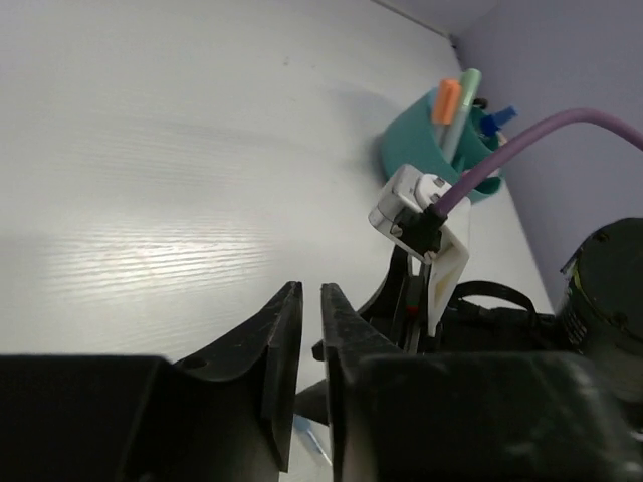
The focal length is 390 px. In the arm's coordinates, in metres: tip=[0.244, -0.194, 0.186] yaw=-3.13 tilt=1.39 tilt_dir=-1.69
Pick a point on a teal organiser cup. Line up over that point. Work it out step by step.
Teal organiser cup: pixel (409, 143)
Spot straight below the gripper: (168, 360)
Gap right in the picture ≈ 0.209 m
Gap up in the picture ≈ 0.257 m
Picture right, in the arm's axes = (cos(yaw), sin(yaw)) = (cos(-3.13), sin(-3.13)) = (-1.000, -0.012)
Picture up, in the arm's axes = (-sin(yaw), cos(yaw)) = (0.012, -1.000)
Move = gap right × picture right + gap up × picture up = 0.209 × (-1.000, -0.012) + 0.257 × (0.012, -1.000) = (-0.206, -0.260) m
Target = tip + move = (0.244, -0.194) + (-0.206, -0.260) = (0.038, -0.454) m
Length of the move = √((-0.206)² + (-0.260)²) = 0.332 m
Already lined up (within 0.02 m)? 0.332 ≥ 0.02, so no
